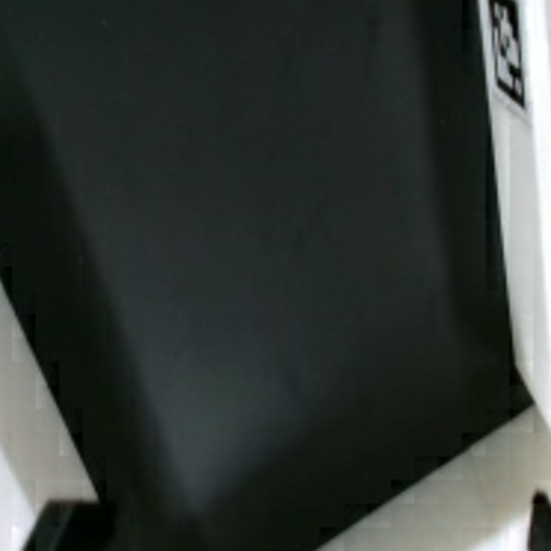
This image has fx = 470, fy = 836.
> Which is at less depth: the spot at pixel (303, 368) or the spot at pixel (368, 54)?
A. the spot at pixel (303, 368)
B. the spot at pixel (368, 54)
B.
> Any idea how far the spot at pixel (318, 238) is from the spot at pixel (368, 54)?
A. 4.2 centimetres
B. 1.3 centimetres
C. 2.4 centimetres
A.
> Need depth of the spot at pixel (306, 428) from the camera.
A. 43.4 centimetres
B. 94.9 centimetres
C. 19.8 centimetres
D. 207.5 centimetres
C.
